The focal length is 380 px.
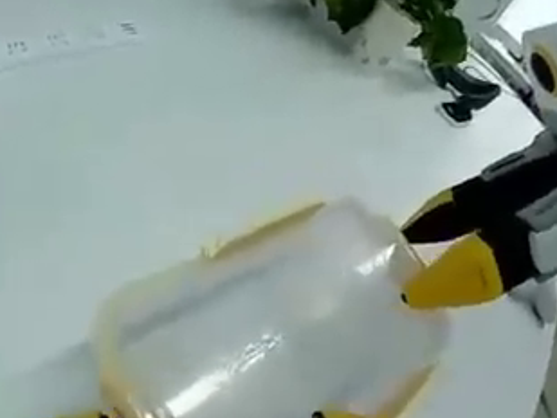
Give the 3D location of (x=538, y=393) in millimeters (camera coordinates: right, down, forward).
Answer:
(307, 198, 323)

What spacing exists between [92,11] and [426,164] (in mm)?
444

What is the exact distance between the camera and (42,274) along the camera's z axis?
0.18 meters

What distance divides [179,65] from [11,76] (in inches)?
6.45

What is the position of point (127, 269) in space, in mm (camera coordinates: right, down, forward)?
(-88, 35, 209)

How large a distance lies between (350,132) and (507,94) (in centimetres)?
117.2

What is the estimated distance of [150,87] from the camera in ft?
1.04

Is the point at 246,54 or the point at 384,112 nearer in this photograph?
the point at 246,54

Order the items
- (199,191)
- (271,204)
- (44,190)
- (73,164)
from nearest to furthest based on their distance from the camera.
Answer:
1. (44,190)
2. (73,164)
3. (199,191)
4. (271,204)

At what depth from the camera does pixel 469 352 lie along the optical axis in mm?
303

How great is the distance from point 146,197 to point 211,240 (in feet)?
0.17

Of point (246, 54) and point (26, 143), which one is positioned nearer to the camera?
point (26, 143)

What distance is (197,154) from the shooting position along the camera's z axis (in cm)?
29.1

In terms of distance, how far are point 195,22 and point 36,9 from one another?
0.641 ft

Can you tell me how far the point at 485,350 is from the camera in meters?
0.32

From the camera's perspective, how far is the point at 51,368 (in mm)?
156

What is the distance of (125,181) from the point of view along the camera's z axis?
24.5 centimetres

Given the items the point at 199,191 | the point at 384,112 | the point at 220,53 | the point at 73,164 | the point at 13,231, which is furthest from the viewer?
the point at 384,112

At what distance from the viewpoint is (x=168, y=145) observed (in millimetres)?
283

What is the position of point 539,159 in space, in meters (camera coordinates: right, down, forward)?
(0.159, -0.032, 0.189)

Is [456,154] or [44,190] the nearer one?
[44,190]

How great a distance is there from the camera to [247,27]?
0.48m

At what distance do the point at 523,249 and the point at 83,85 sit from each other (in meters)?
0.33
